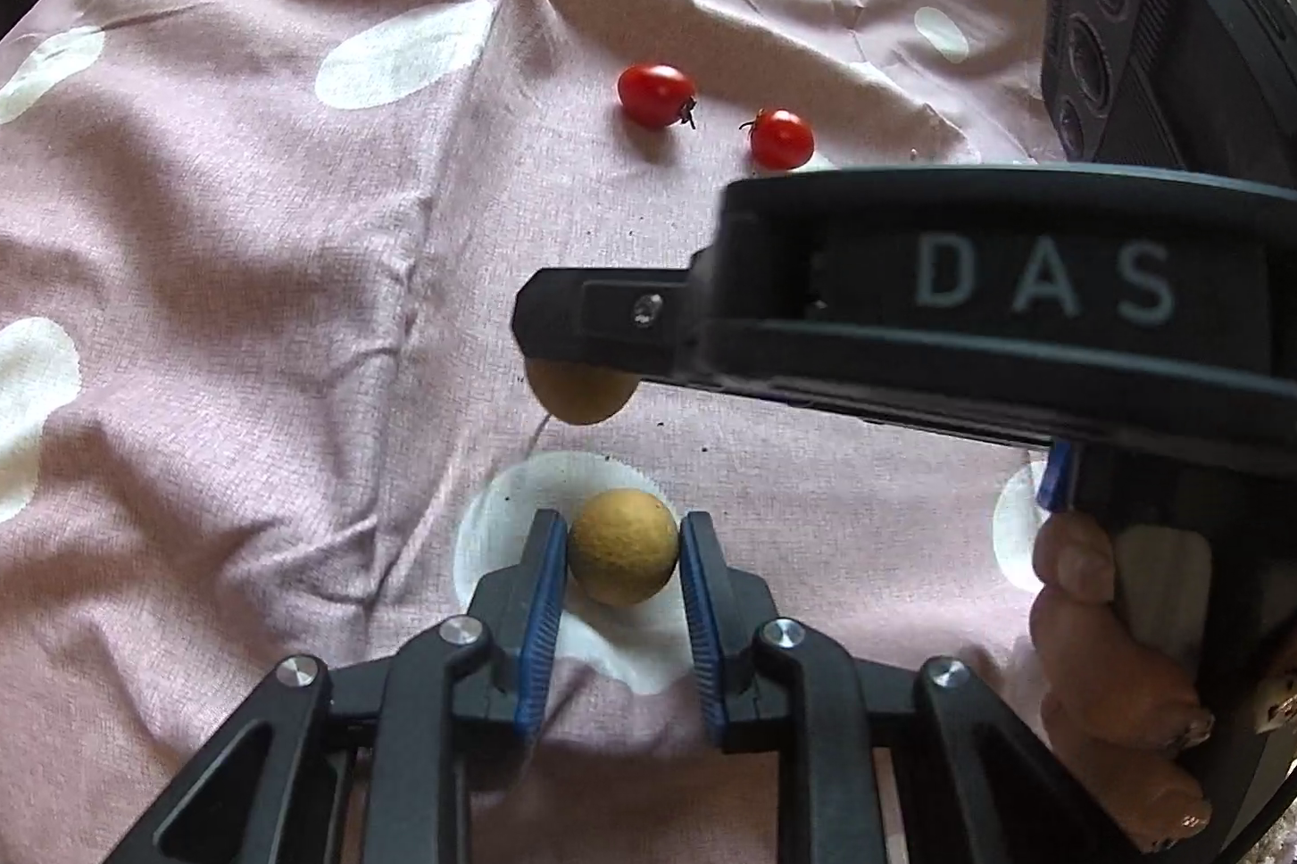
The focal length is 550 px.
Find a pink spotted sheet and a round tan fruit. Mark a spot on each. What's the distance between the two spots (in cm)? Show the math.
Pink spotted sheet: at (180, 236), depth ≈ 10.7 cm
Round tan fruit: at (622, 545), depth ≈ 10.8 cm
Offset in the image plane ≈ 14.1 cm
Depth offset = 10.8 − 10.7 = 0.1 cm
Straight-line distance = √(offset in the image plane² + depth offset²) = √(14.1² + 0.1²) = 14.1 cm
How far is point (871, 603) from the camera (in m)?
0.152
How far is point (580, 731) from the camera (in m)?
0.087
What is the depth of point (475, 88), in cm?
14.9
